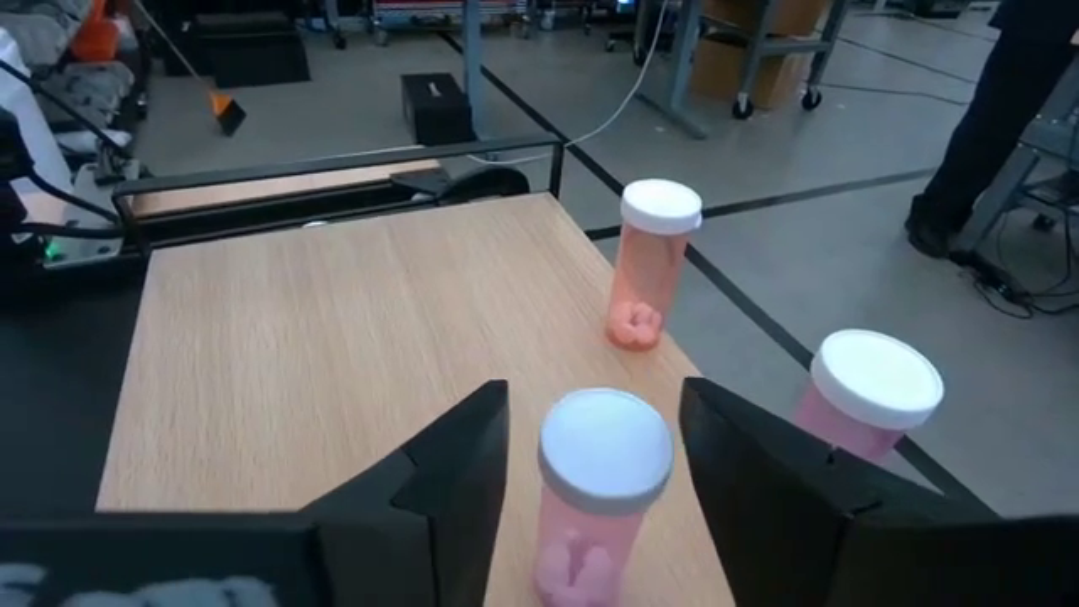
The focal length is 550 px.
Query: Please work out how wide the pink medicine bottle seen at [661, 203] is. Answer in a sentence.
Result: The width of the pink medicine bottle seen at [661, 203] is 2.3 centimetres.
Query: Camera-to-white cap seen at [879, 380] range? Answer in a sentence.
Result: In camera coordinates, the white cap seen at [879, 380] has a depth of 12.3 centimetres.
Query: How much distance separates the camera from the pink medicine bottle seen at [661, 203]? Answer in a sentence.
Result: The pink medicine bottle seen at [661, 203] is at a depth of 18.1 centimetres.
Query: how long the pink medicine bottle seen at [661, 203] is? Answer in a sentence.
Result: Along its longest axis, the pink medicine bottle seen at [661, 203] measures 6.4 centimetres.
